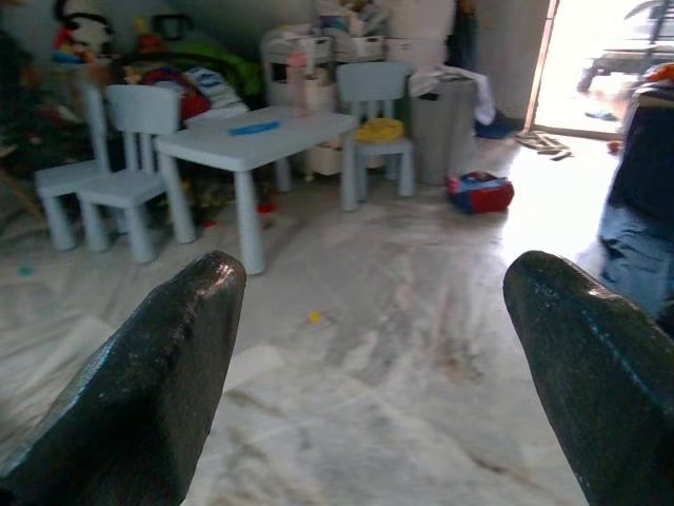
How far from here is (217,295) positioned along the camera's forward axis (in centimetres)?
8.2

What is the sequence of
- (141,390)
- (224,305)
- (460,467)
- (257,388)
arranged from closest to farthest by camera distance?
(141,390) → (224,305) → (460,467) → (257,388)

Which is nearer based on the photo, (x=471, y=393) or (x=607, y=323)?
(x=607, y=323)

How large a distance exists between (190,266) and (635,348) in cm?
8.0

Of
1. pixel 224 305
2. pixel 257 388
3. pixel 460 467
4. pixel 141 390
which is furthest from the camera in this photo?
pixel 257 388

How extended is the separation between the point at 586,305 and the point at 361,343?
3.995ft

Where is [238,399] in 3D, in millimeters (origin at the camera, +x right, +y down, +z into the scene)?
(-255, 379, 1096)

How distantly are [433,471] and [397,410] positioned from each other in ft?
0.55

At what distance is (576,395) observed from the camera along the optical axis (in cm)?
7.4

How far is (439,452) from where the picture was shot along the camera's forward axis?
3.188 feet

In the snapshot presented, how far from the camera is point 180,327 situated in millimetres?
67

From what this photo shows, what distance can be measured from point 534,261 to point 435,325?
4.191 feet

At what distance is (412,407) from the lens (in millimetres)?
1070

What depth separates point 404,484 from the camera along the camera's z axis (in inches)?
35.90

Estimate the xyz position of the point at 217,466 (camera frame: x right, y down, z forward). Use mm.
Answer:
(-269, 479, 950)

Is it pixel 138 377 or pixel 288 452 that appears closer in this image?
pixel 138 377

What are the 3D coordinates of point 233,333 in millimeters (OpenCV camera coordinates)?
(-23, 18, 95)

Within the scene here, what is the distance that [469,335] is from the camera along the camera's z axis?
1.28m

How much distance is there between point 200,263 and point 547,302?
7.1 cm

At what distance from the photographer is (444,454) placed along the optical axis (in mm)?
967

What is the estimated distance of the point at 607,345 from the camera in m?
0.07

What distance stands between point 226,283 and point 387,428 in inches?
40.68

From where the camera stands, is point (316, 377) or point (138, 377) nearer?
point (138, 377)
